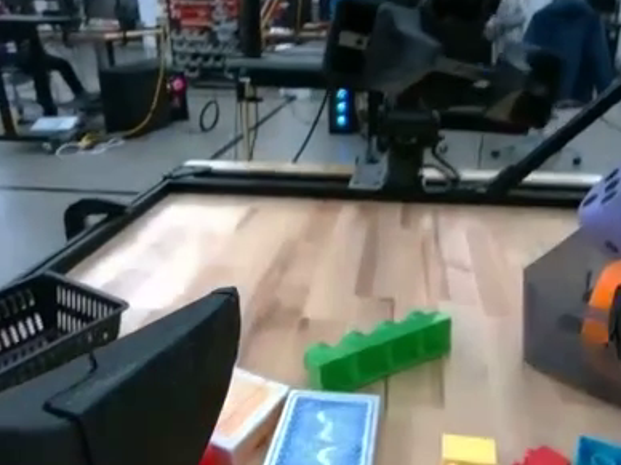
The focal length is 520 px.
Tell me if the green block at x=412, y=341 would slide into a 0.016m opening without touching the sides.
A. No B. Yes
A
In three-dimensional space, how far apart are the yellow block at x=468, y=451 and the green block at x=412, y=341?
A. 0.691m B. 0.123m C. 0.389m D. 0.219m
B
